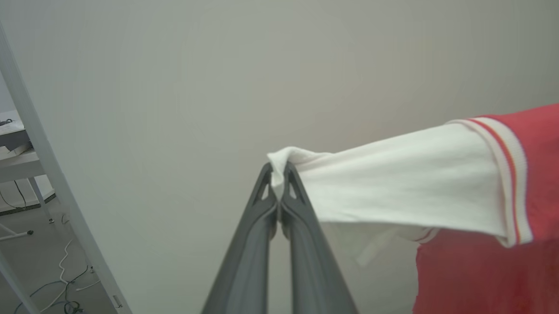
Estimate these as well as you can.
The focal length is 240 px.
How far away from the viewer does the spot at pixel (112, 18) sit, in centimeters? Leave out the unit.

28.8

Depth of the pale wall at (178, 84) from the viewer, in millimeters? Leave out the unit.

329

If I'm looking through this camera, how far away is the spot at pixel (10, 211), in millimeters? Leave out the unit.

1817

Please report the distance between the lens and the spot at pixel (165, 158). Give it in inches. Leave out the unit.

14.6

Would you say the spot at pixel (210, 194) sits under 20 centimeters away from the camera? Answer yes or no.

no

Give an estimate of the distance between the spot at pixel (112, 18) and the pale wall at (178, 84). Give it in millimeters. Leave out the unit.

116

